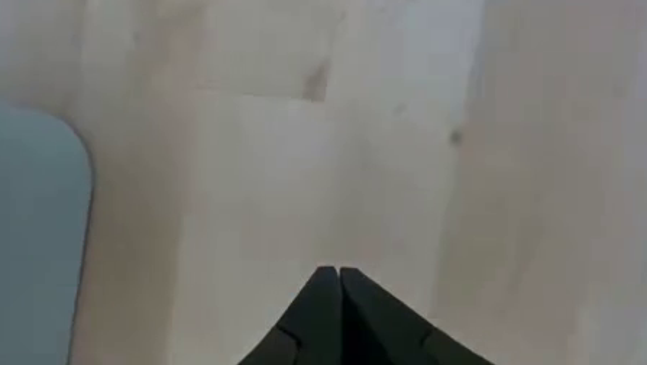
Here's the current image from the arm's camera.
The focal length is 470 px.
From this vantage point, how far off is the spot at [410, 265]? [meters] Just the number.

0.17

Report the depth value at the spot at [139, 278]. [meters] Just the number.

0.18

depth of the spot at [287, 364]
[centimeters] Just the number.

6

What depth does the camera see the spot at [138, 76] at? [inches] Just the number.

7

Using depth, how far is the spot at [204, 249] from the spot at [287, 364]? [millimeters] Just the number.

118

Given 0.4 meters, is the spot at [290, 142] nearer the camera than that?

yes

